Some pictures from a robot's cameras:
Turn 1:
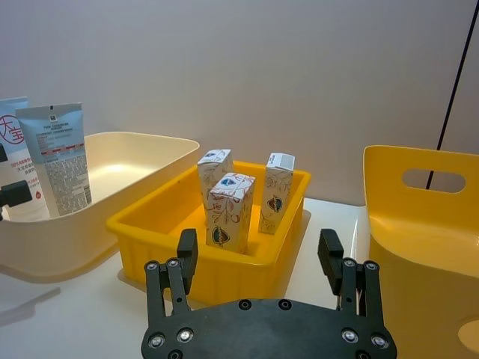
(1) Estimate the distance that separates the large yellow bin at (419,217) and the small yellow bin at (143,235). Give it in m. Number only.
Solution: 0.397
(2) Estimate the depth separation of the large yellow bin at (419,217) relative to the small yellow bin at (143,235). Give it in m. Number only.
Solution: 0.163
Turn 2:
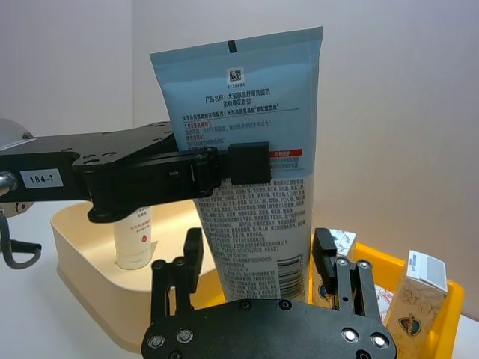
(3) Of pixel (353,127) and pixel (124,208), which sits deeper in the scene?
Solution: pixel (353,127)
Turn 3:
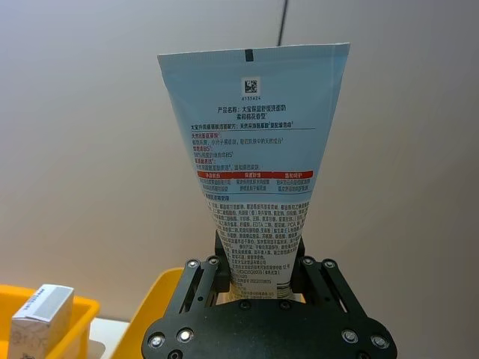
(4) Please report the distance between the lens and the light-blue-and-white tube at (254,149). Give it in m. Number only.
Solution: 0.109
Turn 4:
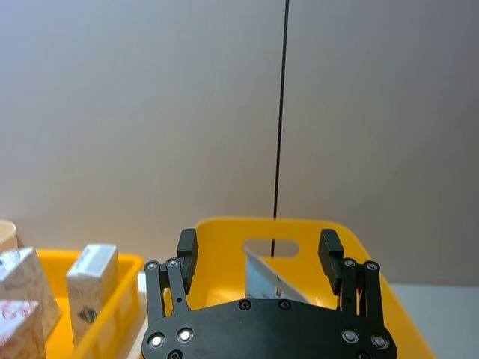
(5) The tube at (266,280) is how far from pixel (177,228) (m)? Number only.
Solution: 0.278
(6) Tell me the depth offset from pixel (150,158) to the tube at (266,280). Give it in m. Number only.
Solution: -0.220
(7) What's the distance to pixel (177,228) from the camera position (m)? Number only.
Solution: 0.452
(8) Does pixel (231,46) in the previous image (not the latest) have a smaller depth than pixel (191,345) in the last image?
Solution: No.
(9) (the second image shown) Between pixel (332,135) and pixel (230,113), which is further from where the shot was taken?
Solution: pixel (332,135)
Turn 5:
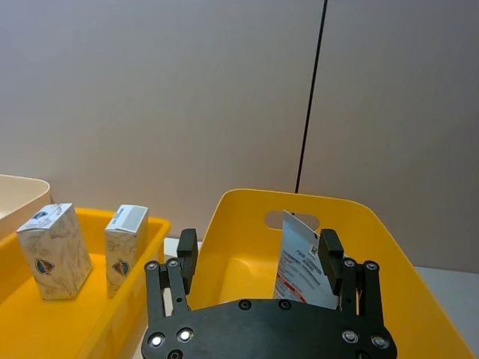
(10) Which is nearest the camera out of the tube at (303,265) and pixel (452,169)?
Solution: tube at (303,265)
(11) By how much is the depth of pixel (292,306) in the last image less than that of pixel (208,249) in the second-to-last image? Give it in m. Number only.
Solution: 0.283
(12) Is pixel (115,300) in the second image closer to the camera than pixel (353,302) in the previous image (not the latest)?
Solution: No.
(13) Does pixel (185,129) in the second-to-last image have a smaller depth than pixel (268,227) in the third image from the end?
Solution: No.
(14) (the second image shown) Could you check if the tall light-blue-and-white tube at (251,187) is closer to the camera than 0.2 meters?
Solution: Yes.
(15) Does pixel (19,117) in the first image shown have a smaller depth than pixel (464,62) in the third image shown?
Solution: Yes.
